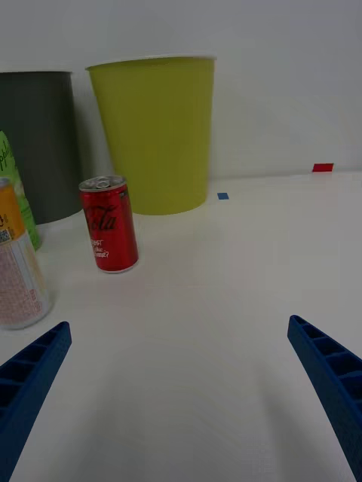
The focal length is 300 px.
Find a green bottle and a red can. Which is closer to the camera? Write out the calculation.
Green bottle: at (11, 173), depth ≈ 36.9 cm
Red can: at (107, 206), depth ≈ 31.1 cm
Compare the depths: 31.1 < 36.9
Closer: red can
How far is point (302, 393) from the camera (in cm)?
20.3
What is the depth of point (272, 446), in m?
0.175
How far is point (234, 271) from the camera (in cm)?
34.1
